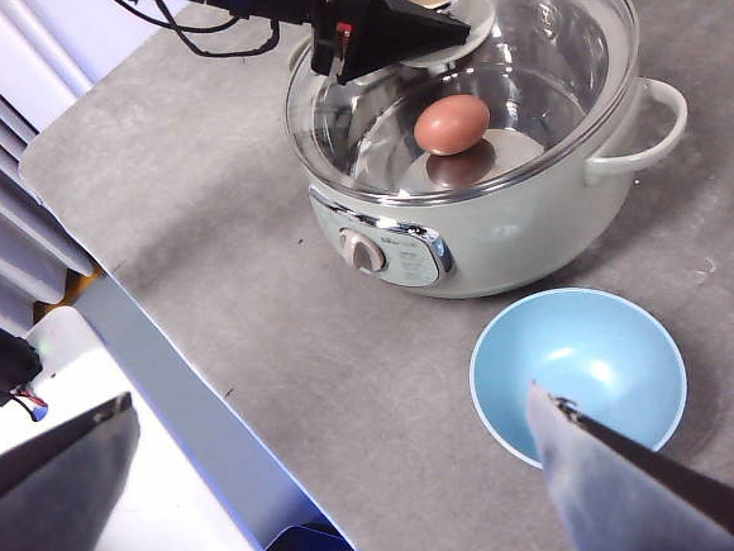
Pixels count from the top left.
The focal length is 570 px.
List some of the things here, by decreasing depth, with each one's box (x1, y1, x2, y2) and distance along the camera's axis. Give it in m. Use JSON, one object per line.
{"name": "brown egg", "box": [414, 95, 490, 156], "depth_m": 0.421}
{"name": "light blue bowl", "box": [470, 288, 687, 467], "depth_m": 0.378}

